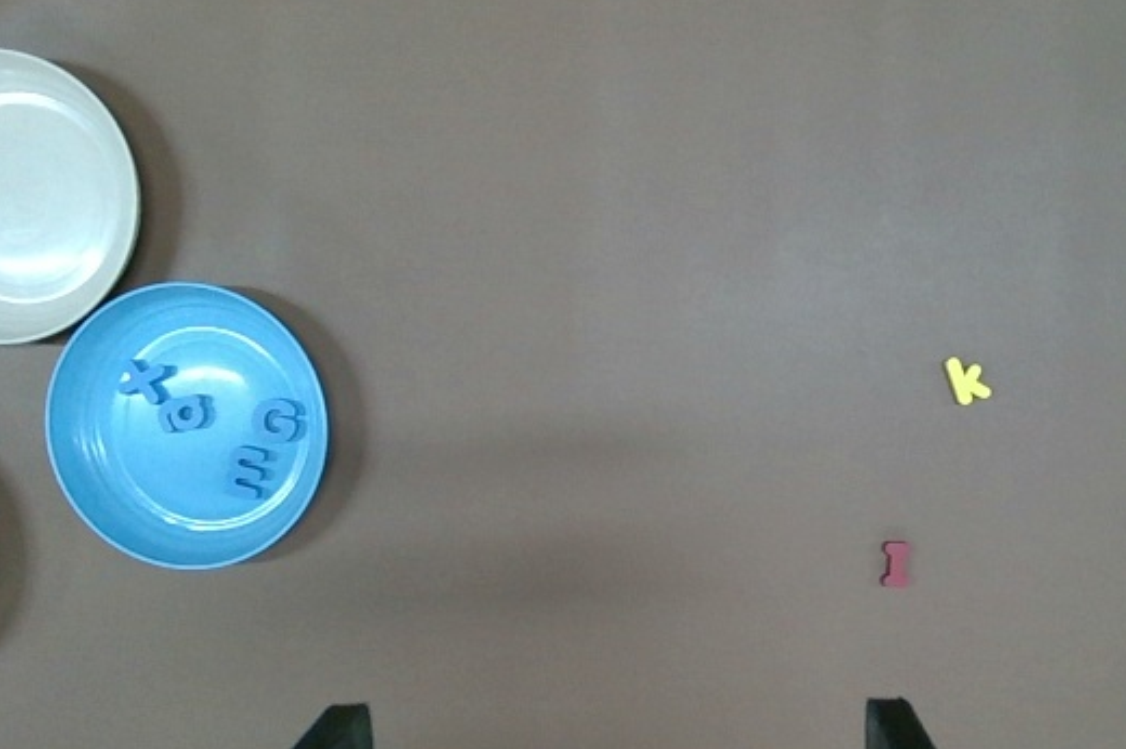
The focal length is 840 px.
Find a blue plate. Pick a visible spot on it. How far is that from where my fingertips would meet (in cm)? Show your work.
Where the fingertips would meet: pixel (620, 714), depth ≈ 16.4 cm
Blue plate: pixel (187, 425), depth ≈ 58.7 cm
Ahead = object depth - fingertip depth = 58.7 - 16.4 = 42.3 cm
Right of the fingertips ≈ -33.4 cm
Down from the fingertips ≈ -4.8 cm
Straight-line distance = √(ahead² + right² + down²) = √(42.3² + (-33.4)² + (-4.8)²) = 54.1 cm
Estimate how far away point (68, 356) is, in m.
0.572
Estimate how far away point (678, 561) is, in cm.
59.0
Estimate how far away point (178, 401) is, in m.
0.588
